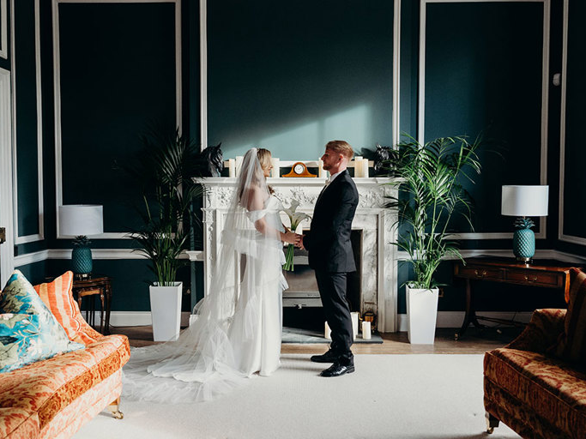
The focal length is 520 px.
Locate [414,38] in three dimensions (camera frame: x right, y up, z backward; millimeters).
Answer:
(1266, 1886, -5407)

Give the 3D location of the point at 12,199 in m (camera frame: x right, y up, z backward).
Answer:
(-2.62, 0.19, -4.87)

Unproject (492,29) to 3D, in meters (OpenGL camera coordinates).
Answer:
(2.07, 1.98, -5.42)

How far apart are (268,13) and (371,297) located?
3.10m

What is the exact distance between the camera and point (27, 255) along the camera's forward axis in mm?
5124

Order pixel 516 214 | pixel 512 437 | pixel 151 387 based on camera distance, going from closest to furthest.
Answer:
pixel 512 437 < pixel 151 387 < pixel 516 214

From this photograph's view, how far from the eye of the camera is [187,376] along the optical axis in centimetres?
374

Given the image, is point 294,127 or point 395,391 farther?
point 294,127

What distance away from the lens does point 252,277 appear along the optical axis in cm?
401

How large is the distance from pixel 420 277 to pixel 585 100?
2294 millimetres

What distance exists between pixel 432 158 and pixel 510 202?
82 cm

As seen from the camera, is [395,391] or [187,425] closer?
[187,425]

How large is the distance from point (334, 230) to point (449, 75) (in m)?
2.50

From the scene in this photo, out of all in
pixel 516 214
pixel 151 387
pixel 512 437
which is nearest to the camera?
pixel 512 437

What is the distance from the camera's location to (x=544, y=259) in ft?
17.4

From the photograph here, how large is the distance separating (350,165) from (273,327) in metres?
2.08

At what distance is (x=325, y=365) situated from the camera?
4249 millimetres

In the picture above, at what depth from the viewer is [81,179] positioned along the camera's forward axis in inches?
219

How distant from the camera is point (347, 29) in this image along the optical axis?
533 cm

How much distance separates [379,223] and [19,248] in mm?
3549

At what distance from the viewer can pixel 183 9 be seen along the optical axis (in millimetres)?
5495

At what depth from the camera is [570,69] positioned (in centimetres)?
516
